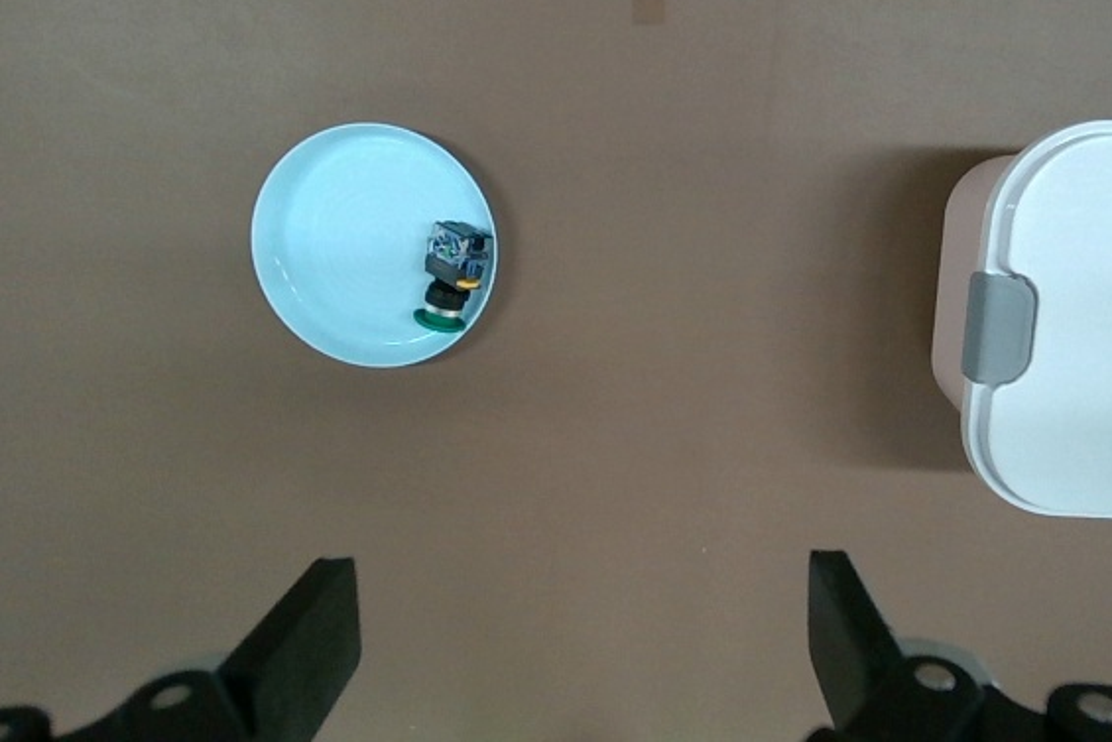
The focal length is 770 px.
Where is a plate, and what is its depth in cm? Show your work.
Pixel: (337, 248)
Edge pixels: (250, 246), (498, 246)
Size in pixels = 498 − 250 = 248 px
Physical size ≈ 18.8 cm
Depth = focal length × physical size ÷ size in pixels = 770 × 18.8 ÷ 248 = 58.4 cm
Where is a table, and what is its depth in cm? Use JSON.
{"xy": [579, 644], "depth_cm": 64.7}
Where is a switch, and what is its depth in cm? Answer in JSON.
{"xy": [451, 278], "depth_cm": 55.3}
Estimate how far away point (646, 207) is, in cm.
57.7
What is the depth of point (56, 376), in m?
0.610
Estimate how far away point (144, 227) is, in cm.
58.6
